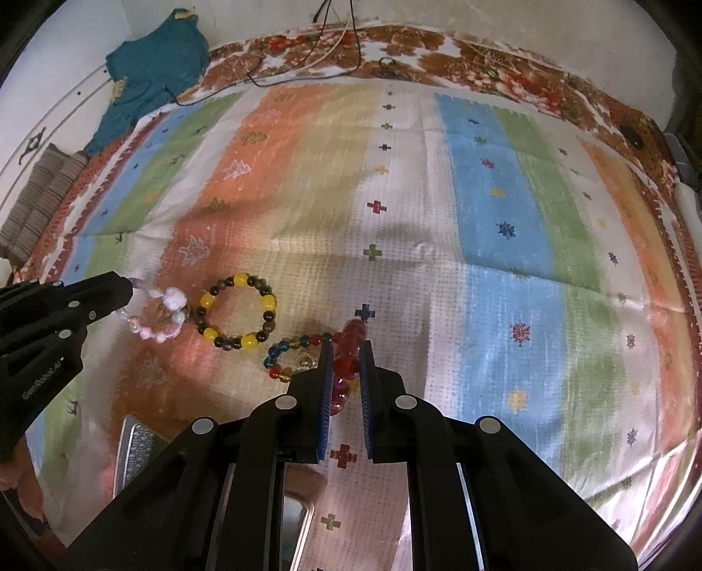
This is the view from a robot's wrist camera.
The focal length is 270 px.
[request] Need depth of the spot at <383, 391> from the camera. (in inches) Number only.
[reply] 3.4
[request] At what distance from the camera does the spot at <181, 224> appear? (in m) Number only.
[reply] 0.269
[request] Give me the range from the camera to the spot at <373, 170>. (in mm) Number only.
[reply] 293
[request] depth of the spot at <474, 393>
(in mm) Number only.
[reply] 186
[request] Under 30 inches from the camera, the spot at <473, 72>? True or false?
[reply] true
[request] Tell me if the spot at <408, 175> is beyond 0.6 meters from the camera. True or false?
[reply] false
